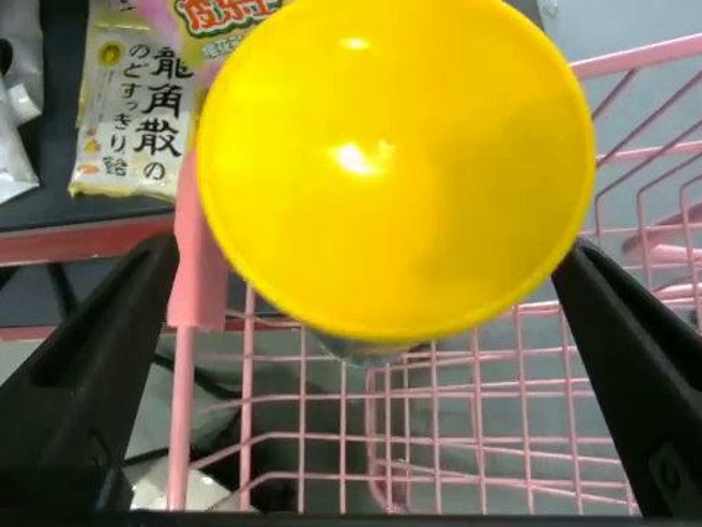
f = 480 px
Input: Estimate the distance between the camera and the point at (x=132, y=116). No need to be exact.
Output: 17 inches
Input: depth from camera for the point at (x=572, y=226)
No need to be exact.
Output: 3 inches
Input: Compared to the point at (x=302, y=54), how much farther from the lens is the point at (x=144, y=87)? No need to be exact.
Output: 14 inches
